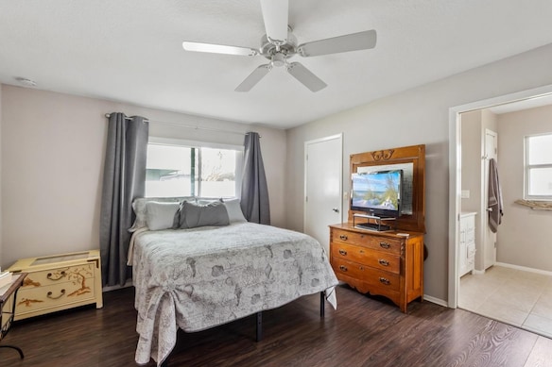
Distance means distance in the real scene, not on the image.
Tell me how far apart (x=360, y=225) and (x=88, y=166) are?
11.5 feet

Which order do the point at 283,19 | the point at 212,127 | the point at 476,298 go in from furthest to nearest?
the point at 212,127
the point at 476,298
the point at 283,19

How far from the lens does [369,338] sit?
83.3 inches

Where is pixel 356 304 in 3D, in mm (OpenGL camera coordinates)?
(893, -1331, -2751)

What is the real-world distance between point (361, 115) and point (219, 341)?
10.4 ft

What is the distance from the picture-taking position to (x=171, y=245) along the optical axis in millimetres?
2223

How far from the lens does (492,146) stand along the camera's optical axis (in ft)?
12.9

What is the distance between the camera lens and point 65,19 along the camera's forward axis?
1.75m

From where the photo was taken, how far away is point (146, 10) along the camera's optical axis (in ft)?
5.45

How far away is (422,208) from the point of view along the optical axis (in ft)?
9.20

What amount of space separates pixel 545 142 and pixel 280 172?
4119 mm

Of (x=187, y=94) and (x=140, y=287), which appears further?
(x=187, y=94)

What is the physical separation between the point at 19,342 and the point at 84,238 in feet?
4.14

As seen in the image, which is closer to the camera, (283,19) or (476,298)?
(283,19)

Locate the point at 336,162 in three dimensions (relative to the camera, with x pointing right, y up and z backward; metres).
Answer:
(0.95, 0.32, -3.92)

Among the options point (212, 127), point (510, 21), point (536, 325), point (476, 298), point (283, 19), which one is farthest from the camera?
point (212, 127)

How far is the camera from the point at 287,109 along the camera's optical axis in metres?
3.71

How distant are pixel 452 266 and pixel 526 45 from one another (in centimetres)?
209

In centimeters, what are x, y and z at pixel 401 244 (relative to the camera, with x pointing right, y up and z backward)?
(128, -62, -254)

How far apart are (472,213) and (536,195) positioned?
113 centimetres

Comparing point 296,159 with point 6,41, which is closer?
point 6,41

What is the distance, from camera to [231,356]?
1.93 metres

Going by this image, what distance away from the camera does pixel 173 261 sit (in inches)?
72.7
